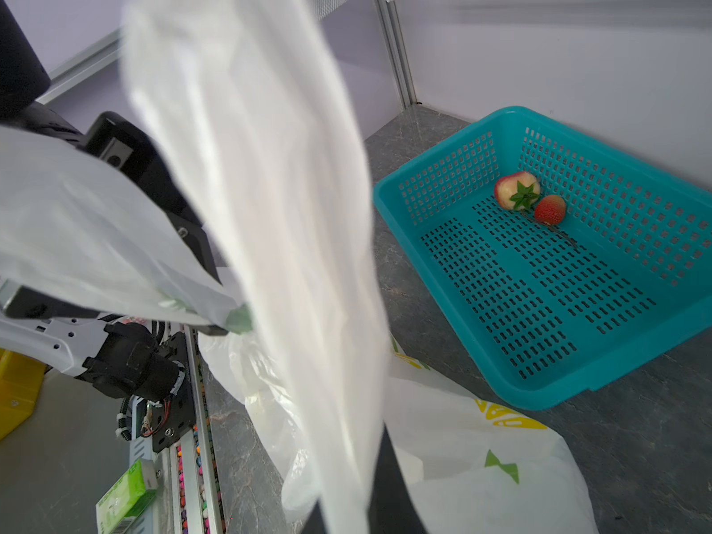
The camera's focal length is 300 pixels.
Are the camera and the apple-like ball at (517, 190) separated by more than 30 centimeters? -> yes
How far into the scene is the strawberry at (550, 208), counting from the camera in centimetres? A rough figure will do. -> 41 centimeters
Distance from camera to the spot at (67, 36): does it exceed 30 centimeters? -> yes
Roughly how far is the apple-like ball at (517, 190) from the strawberry at (550, 208) in the actual scene in centimetres? A rough figure will do. -> 5 centimeters
